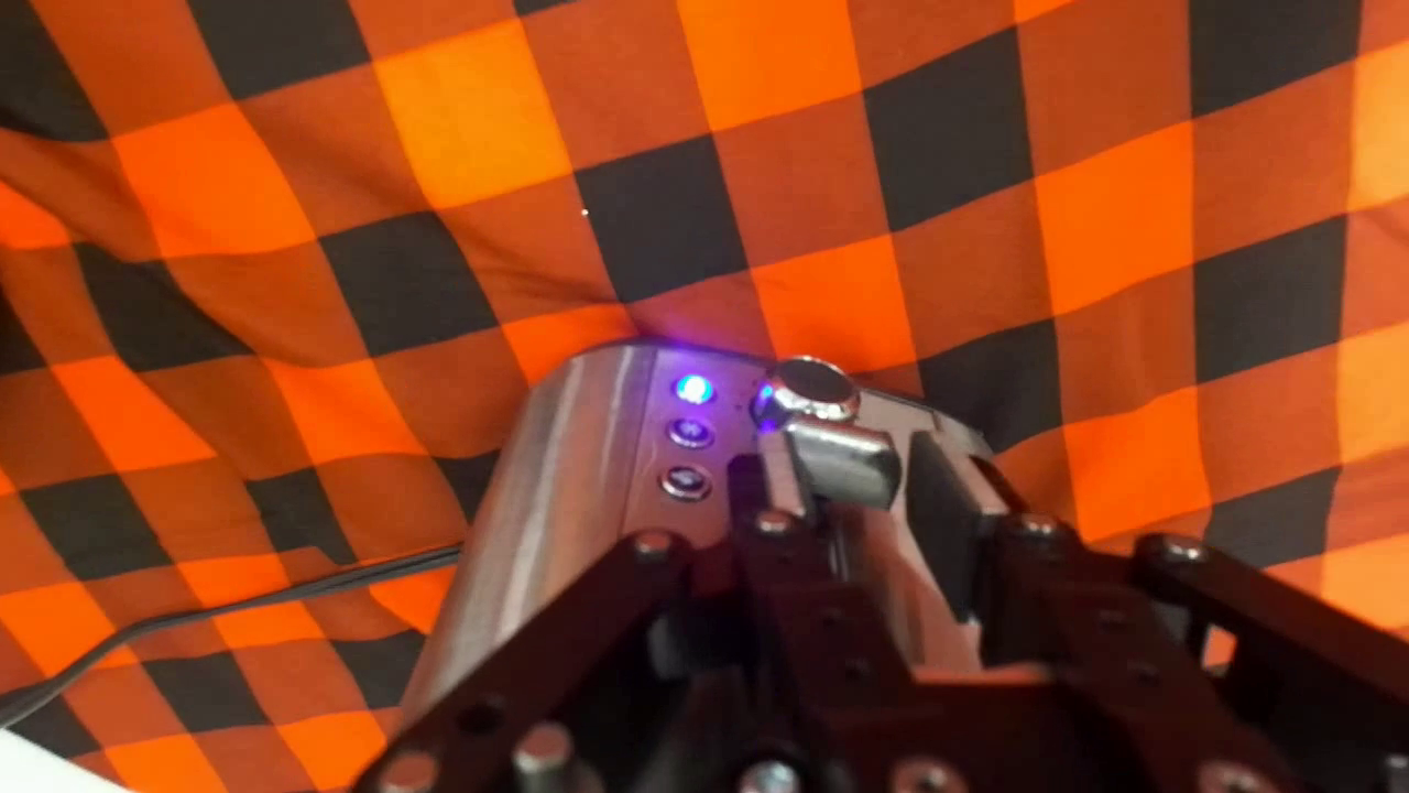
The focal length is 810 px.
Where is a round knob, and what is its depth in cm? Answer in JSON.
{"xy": [809, 389], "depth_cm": 19.3}
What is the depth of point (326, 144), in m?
0.223
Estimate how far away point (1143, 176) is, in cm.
21.6
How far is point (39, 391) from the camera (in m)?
0.264
